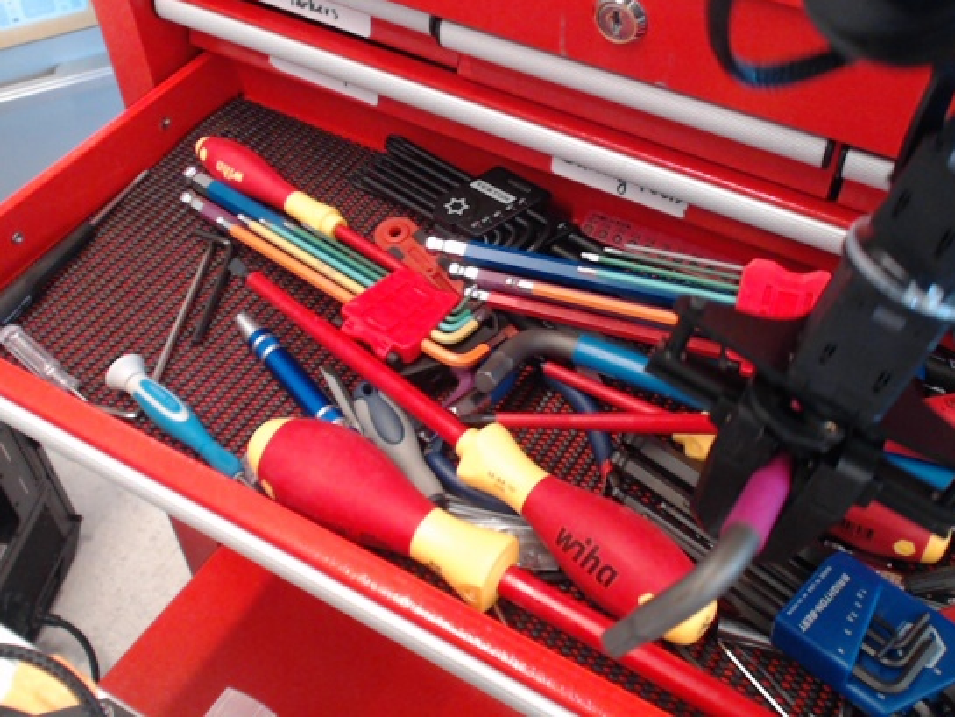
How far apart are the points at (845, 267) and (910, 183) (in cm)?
4.2
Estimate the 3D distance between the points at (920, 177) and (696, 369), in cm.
8.9
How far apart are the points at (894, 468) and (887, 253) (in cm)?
7.5
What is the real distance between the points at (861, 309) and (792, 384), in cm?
3.2
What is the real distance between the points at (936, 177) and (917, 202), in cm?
0.8
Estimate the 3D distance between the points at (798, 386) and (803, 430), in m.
0.02
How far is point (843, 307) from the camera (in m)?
0.28
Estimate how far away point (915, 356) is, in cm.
28.3
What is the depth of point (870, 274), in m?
0.27
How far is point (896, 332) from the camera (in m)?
0.28
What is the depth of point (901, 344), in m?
0.28
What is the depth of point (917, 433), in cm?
30.1
